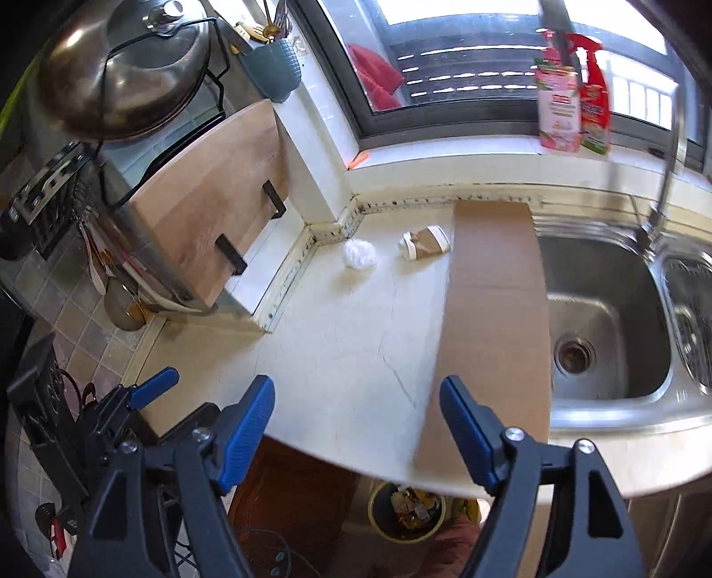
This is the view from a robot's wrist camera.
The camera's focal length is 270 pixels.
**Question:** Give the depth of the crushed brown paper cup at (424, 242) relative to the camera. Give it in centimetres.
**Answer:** Approximately 48.2 cm.

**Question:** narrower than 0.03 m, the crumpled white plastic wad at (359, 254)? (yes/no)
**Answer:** No

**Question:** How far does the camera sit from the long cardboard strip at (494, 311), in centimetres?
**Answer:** It's 36.2 cm away.

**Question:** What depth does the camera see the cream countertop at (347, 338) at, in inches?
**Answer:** The camera is 17.4 in from the cream countertop at (347, 338).

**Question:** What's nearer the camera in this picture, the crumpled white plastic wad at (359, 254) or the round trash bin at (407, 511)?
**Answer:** The crumpled white plastic wad is closest.

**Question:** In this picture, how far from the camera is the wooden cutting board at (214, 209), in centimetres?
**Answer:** Maybe 33.5 cm.

